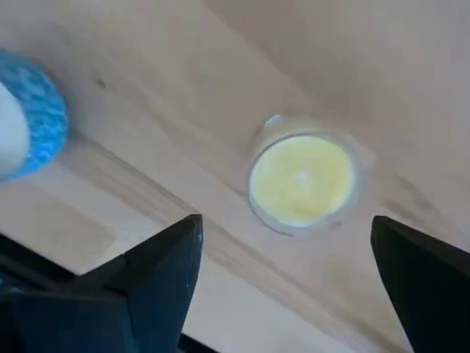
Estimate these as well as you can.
Q: In the camera view, which side of the blue-patterned candle cup, left or right, faces away from the gripper?
A: left
Q: If the blue-patterned candle cup slid a bit leftward in the camera's view, would the room between it and the gripper become smaller or larger?
A: larger
